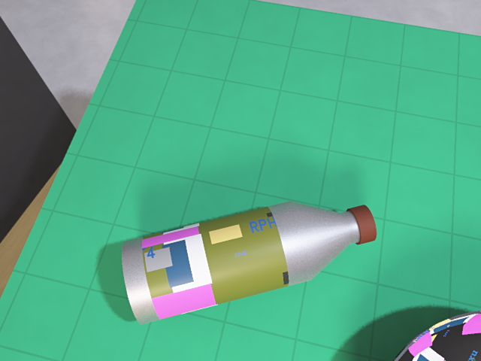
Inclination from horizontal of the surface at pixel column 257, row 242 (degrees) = 5
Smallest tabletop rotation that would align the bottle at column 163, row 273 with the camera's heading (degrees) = 78
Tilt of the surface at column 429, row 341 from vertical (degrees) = 35
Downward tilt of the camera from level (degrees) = 65
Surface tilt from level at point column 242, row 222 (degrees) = 30
